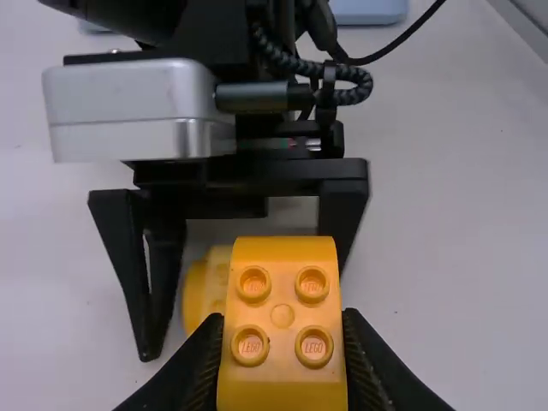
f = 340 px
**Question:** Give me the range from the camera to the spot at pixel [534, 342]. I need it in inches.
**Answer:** 6.5 inches

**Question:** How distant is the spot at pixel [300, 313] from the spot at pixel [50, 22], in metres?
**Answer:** 0.485 metres

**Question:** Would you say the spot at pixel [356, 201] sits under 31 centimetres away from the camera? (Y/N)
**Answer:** Y

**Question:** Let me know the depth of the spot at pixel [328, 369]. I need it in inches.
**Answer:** 3.3 inches

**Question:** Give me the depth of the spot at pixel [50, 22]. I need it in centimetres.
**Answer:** 39.6 centimetres

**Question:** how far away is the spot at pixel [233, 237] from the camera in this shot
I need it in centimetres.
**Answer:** 20.6 centimetres

